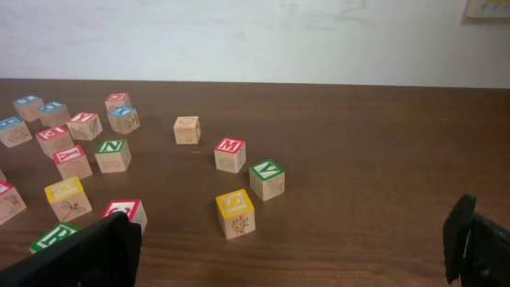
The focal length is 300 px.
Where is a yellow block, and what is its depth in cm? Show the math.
Location: (235, 204)
Edge pixels: (219, 208), (249, 199)
Apparent size = √((249 − 219)² + (208 − 199)²) = 31 px
Physical size ≈ 3.0 cm
Distance from the camera = focal length × physical size / apparent size = 300 × 3.0 / 31 = 29.0 cm
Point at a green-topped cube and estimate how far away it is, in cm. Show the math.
Location: (265, 173)
Edge pixels: (259, 162), (276, 196)
Apparent size = √((276 − 259)² + (196 − 162)²) = 38 px
Physical size ≈ 4.2 cm
Distance from the camera = focal length × physical size / apparent size = 300 × 4.2 / 38 = 33.2 cm
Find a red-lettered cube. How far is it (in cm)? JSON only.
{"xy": [71, 162], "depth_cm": 34.9}
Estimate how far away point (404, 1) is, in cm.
53.8
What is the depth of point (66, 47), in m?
0.599
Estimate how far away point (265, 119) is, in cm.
49.5
